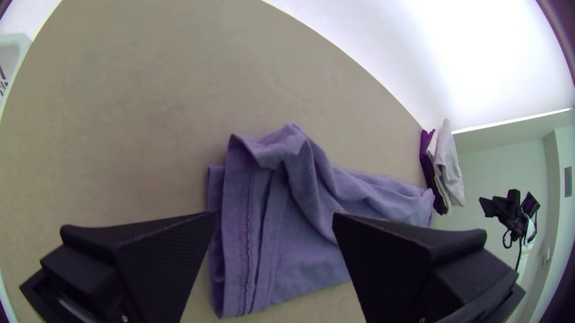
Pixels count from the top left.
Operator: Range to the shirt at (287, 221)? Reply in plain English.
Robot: The image puts the shirt at (287, 221) at a depth of 18.0 centimetres.
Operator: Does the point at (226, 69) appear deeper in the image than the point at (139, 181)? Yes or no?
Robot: yes
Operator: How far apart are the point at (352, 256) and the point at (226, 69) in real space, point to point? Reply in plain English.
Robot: Straight-line distance, the point at (352, 256) to the point at (226, 69): 18.3 centimetres.
